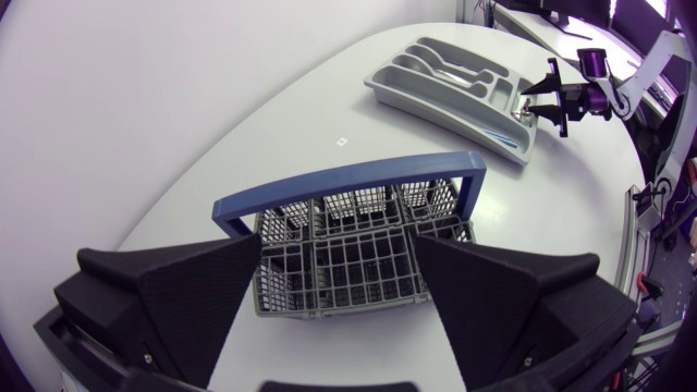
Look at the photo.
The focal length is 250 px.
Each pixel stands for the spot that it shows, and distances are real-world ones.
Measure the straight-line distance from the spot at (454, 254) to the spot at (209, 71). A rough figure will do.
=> about 0.56 m
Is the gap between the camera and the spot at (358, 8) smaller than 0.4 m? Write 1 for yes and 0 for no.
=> 0
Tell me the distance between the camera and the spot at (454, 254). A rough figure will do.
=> about 0.07 m
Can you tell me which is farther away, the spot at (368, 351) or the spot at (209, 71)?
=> the spot at (209, 71)
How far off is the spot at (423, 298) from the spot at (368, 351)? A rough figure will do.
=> about 0.14 m
